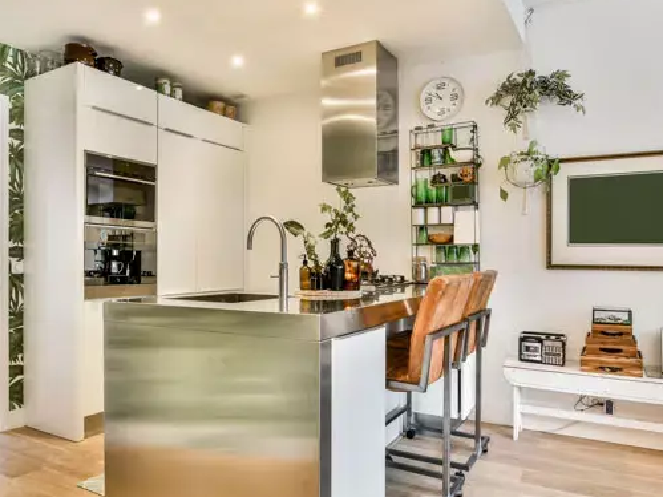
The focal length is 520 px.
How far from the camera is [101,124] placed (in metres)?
3.30

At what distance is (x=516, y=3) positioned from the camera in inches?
134

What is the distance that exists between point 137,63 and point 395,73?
1.87 meters

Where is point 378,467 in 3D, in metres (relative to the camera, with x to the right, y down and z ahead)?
(0.16, 0.81, 1.92)

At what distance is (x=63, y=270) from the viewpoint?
10.5 ft

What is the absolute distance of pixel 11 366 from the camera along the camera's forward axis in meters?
3.29

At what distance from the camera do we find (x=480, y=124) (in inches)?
151

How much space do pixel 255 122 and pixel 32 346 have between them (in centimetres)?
263

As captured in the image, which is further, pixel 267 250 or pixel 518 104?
pixel 267 250

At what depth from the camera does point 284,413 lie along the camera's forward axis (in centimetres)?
158

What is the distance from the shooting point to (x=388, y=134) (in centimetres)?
373

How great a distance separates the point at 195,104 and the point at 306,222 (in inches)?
58.3

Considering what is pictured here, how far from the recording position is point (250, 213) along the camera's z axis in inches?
185

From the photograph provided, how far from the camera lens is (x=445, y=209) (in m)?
3.84

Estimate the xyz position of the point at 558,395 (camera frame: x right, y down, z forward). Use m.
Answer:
(1.47, 0.97, 3.55)

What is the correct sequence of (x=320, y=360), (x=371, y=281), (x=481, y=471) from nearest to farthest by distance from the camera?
(x=320, y=360)
(x=481, y=471)
(x=371, y=281)

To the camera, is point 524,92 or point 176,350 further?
point 524,92

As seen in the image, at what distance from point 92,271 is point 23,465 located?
1213mm

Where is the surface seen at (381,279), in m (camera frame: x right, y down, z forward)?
(0.31, 0.21, 3.49)

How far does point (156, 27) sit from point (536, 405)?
3.42m

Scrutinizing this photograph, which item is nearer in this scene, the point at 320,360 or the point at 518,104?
the point at 320,360

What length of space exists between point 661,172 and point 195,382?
305cm

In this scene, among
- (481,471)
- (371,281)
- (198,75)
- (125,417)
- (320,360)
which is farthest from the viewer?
(198,75)
